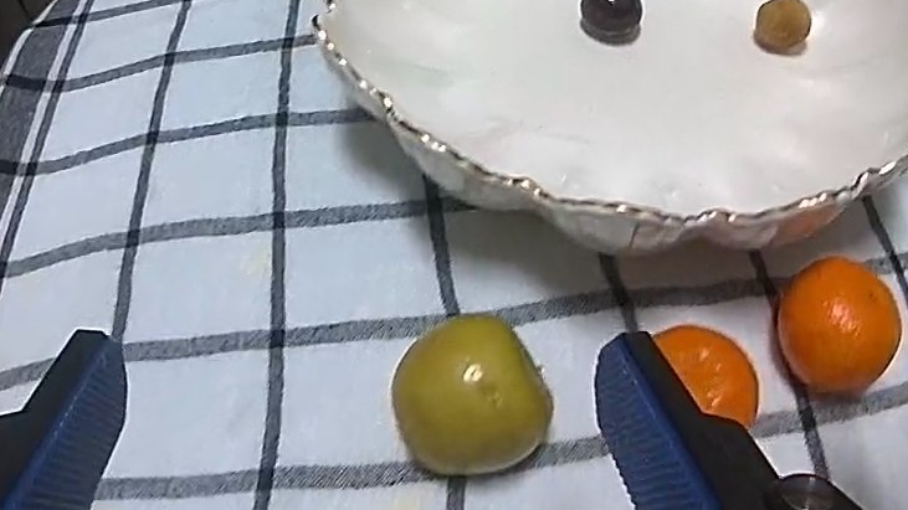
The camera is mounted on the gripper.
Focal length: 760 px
Input: I'm about to grab the green fruit at (468,393). How wide is it? Give it in mm.
Output: 43 mm
Input: need distance the small brown fruit at (779,19) to the dark round fruit at (614,8)
Give it in mm.
Output: 81 mm
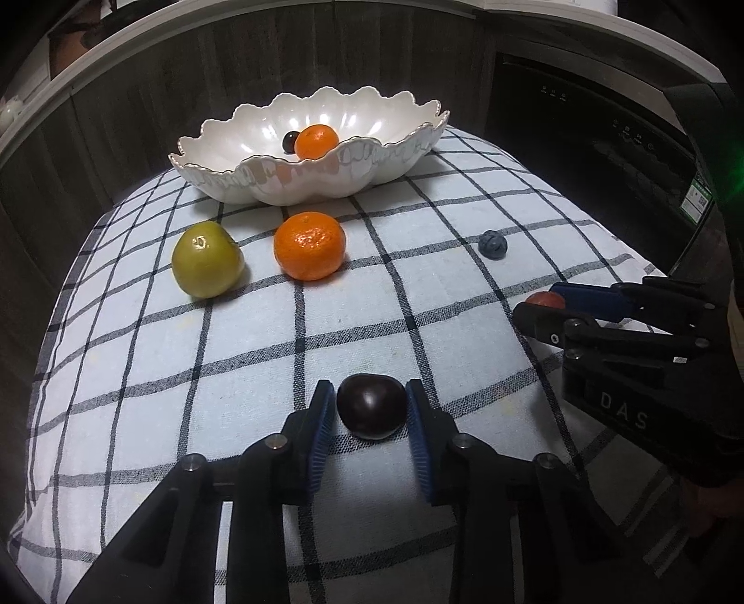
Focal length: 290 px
Input: I'm about to grab the tangerine at (311,239). How wide is it? Give it in mm.
Output: 42 mm
Input: need distance the green fruit at (208,263) to the tangerine at (311,239)
Give it in mm.
Output: 62 mm
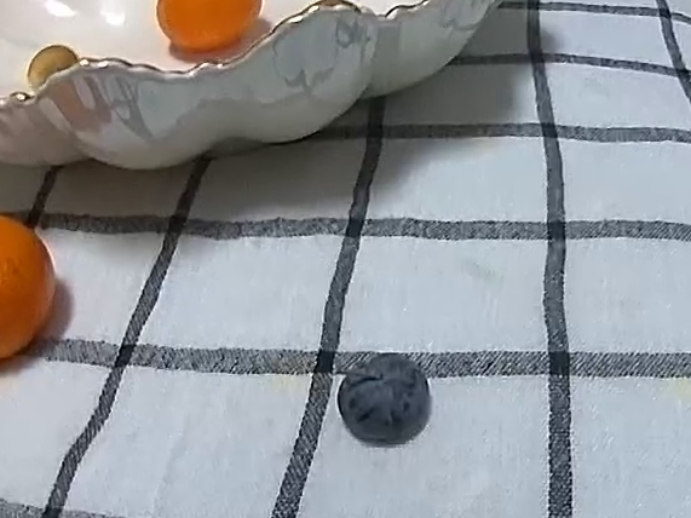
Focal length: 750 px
Input: I'm about to grab the dark round fruit at (384,393). How wide is it? Give it in mm.
Output: 22 mm
